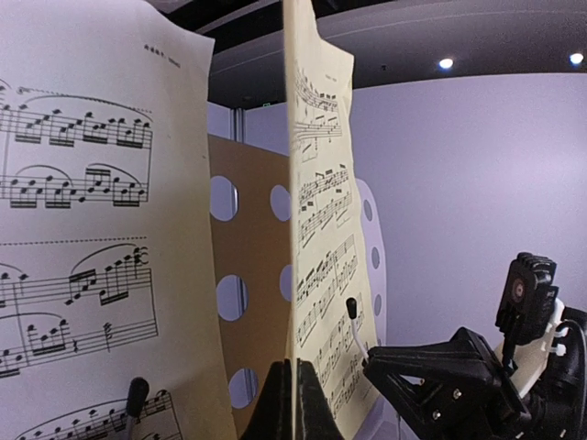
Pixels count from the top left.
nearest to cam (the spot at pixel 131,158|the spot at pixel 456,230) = the spot at pixel 131,158
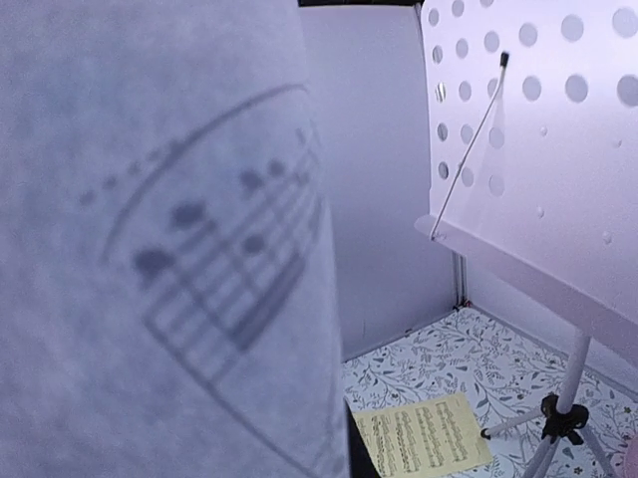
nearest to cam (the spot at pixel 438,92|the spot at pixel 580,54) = the spot at pixel 580,54
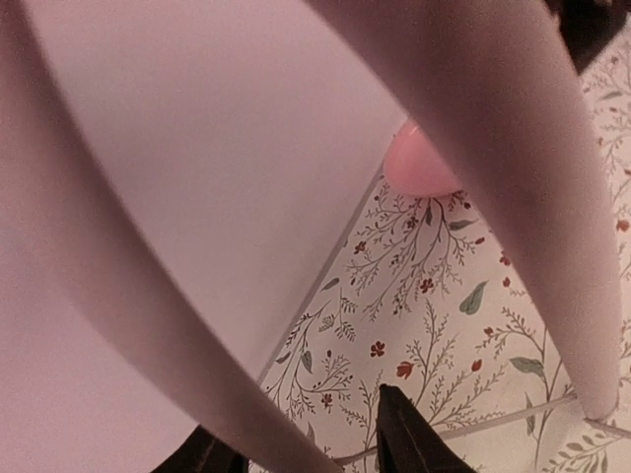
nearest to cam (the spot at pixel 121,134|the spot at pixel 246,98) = the spot at pixel 121,134
